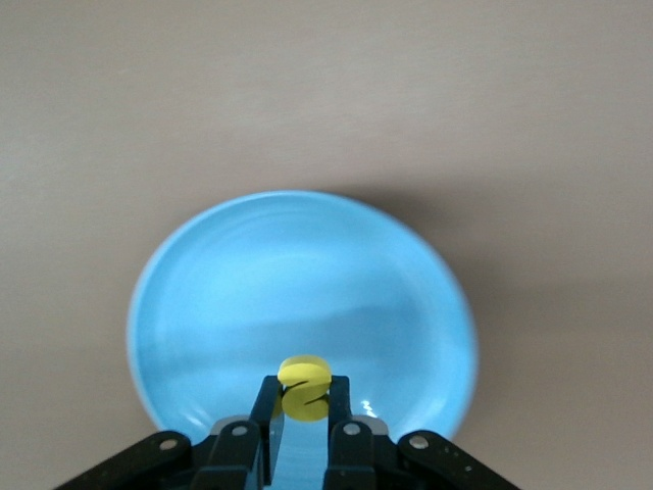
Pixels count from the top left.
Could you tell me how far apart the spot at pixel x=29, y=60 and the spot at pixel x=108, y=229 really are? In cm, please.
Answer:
10.1
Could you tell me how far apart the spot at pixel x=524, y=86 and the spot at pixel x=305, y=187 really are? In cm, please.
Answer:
12.8
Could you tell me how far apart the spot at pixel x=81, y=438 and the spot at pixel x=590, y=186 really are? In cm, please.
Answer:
36.7
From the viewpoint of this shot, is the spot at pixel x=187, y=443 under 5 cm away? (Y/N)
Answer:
N
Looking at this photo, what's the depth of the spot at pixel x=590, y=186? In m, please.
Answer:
0.214
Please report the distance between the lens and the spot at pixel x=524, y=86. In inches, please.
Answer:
8.1
